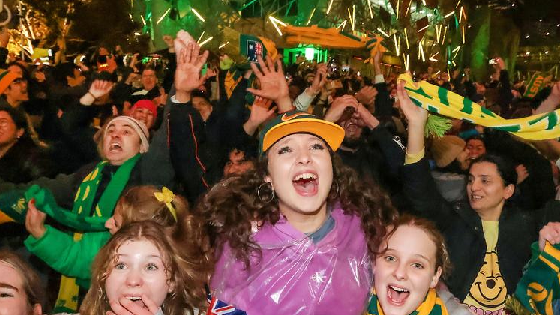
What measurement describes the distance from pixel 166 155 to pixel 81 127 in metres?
2.07

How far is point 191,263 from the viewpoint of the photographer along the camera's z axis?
2.16m

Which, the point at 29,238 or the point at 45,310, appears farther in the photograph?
the point at 29,238

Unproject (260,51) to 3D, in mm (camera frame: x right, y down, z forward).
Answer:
(-172, -1005, 4862)

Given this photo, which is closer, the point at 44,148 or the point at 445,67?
the point at 44,148

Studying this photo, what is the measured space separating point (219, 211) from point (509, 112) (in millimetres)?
5947

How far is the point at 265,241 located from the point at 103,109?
5414 millimetres

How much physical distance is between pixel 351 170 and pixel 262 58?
1.76m

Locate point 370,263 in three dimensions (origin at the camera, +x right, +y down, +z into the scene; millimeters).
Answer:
(409, 477, 2174)

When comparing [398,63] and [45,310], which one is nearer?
[45,310]

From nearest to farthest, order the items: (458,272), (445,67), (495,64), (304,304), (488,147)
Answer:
(304,304)
(458,272)
(488,147)
(495,64)
(445,67)

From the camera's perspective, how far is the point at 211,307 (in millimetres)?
1853

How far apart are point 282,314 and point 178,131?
1.81 metres

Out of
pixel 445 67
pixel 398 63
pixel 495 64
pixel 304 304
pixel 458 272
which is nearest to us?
pixel 304 304

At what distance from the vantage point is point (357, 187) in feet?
8.11

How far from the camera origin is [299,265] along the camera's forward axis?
2.15m

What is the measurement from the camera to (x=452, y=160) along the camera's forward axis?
422 cm

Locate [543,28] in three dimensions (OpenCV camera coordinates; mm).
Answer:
(16624, -8133, 30378)

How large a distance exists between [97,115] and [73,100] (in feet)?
2.34

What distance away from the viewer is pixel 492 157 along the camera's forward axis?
302cm

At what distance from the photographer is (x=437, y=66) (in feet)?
125

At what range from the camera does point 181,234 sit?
2.40 meters

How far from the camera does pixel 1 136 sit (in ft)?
13.6
